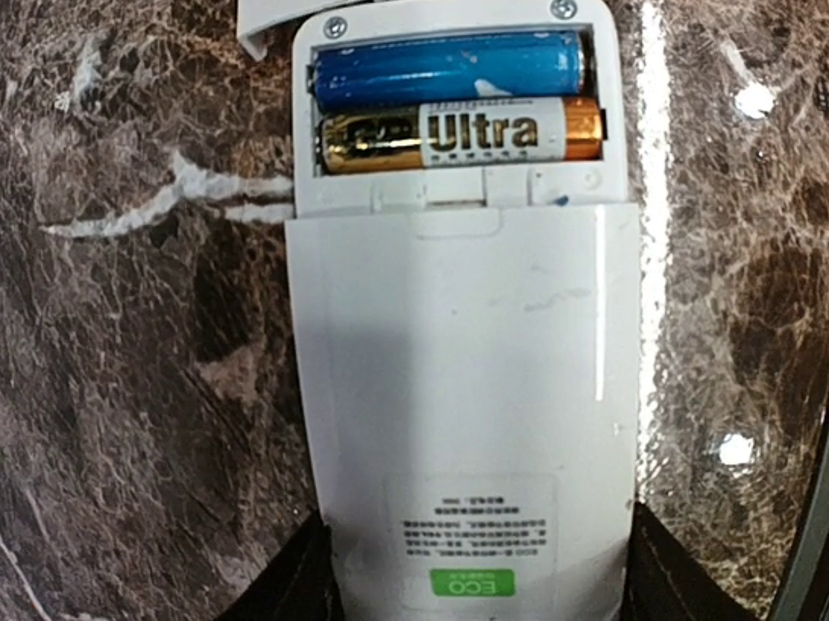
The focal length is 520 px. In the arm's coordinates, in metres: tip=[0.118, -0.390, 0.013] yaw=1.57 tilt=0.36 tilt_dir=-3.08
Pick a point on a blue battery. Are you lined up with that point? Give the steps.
Blue battery: pixel (520, 63)
Going straight down, the gripper lands at: (481, 534)
Offset right in the image ≈ 0.007 m
Offset up in the image ≈ 0.083 m
Image right, in the arm's axes = (cos(yaw), sin(yaw)) = (cos(1.57), sin(1.57)) = (0.001, 1.000)
Image up, in the arm's axes = (-sin(yaw), cos(yaw)) = (-1.000, 0.001)
Move = offset right · image right + offset up · image up = 0.007 · (0.001, 1.000) + 0.083 · (-1.000, 0.001) = (-0.083, 0.007) m
Target = tip + move = (0.118, -0.390) + (-0.083, 0.007) = (0.035, -0.383) m
Length of the move = √((-0.083)² + 0.007²) = 0.083 m
Lined up (within 0.02 m)? 0.083 ≥ 0.02, so no
